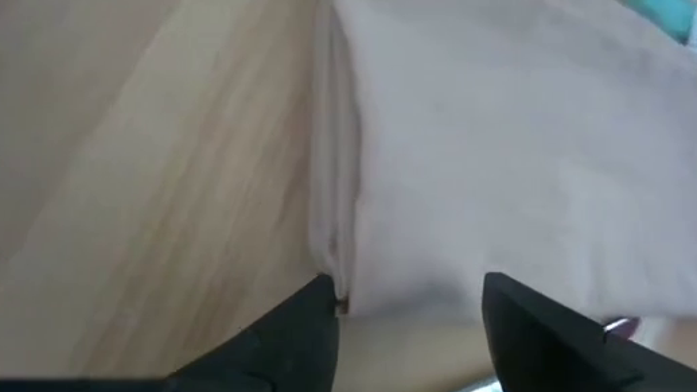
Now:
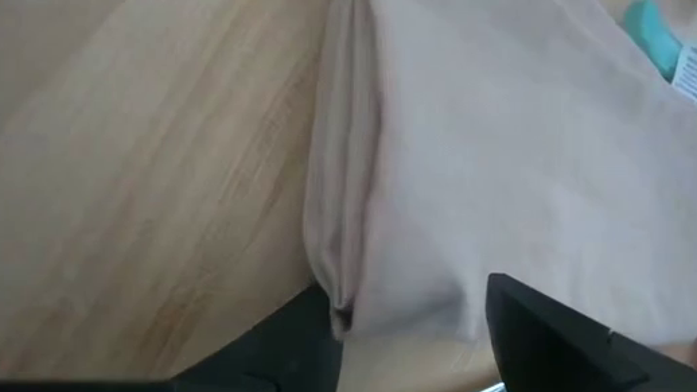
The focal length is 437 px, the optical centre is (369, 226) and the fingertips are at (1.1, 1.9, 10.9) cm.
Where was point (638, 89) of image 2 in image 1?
[644, 56]
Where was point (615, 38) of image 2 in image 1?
[610, 11]
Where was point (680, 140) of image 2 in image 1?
out of view
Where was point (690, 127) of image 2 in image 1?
out of view
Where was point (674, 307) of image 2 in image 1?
out of view
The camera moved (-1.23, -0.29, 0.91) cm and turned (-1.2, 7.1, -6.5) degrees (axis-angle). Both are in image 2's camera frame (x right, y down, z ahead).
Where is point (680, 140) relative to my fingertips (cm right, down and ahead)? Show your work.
Match in image 1: out of view, so can't triangulate
Depth ≈ 19.4 cm
Right of the camera ≈ 14.0 cm
Down from the camera ≈ -3.8 cm
From the fingertips = (right, down, depth) − fingertips = (14.0, -3.8, 19.4) − (1.1, 1.9, 10.9) = (12.9, -5.7, 8.5) cm
Is that point where the fingertips would close? no
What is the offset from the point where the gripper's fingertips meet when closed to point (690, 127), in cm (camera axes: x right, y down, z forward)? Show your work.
Match in image 1: out of view, so can't triangulate
Depth ≈ 19.6 cm
Right of the camera ≈ 14.6 cm
Down from the camera ≈ -4.5 cm
From the fingertips = (right, down, depth) − fingertips = (14.6, -4.5, 19.6) − (1.1, 1.9, 10.9) = (13.5, -6.4, 8.7) cm
Is that point where the fingertips would close? no
